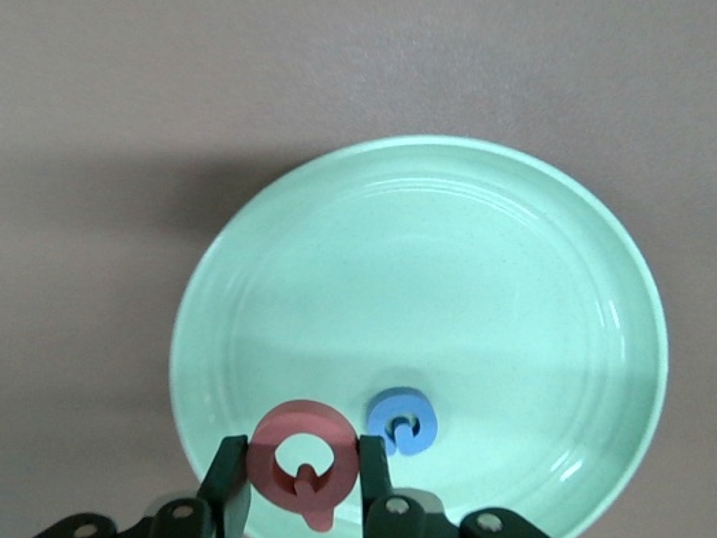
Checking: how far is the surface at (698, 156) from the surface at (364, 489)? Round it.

Straight line: 0.19 metres.

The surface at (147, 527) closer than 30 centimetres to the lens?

Yes

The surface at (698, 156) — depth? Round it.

Roughly 0.22 metres.

